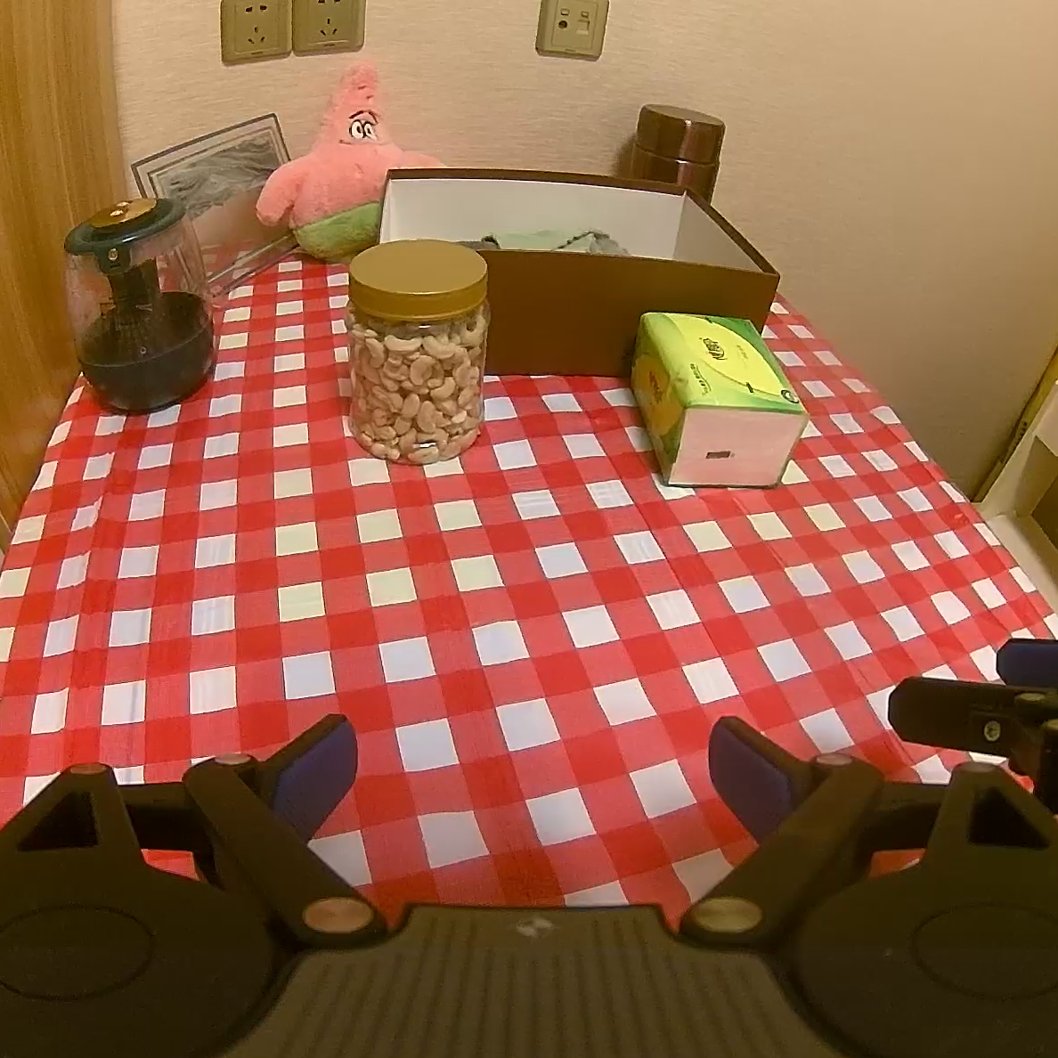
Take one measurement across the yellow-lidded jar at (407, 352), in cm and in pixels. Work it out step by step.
Physical span ~ 9.2 cm
Opposite edges: (349, 352), (484, 352)
Span in pixels = 484 - 349 = 135 px
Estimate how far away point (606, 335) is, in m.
0.54
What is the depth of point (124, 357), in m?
0.43
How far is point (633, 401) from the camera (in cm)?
55.6
